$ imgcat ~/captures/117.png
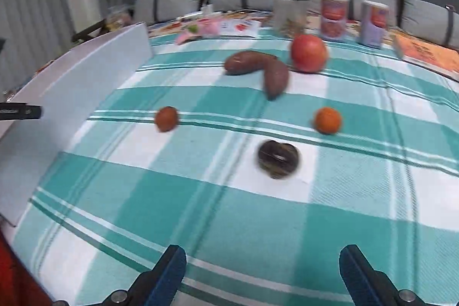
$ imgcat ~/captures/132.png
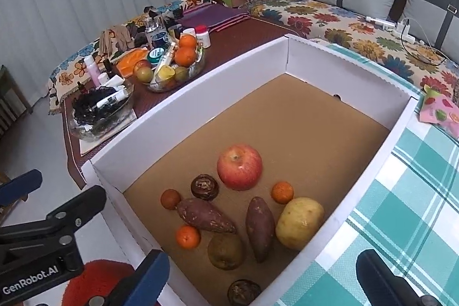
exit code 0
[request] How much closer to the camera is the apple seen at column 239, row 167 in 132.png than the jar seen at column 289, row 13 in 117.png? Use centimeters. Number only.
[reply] 11.9
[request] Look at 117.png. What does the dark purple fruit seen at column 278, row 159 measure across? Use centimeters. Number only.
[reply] 3.8
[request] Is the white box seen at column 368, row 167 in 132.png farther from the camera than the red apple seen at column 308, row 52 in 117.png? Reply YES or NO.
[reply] NO
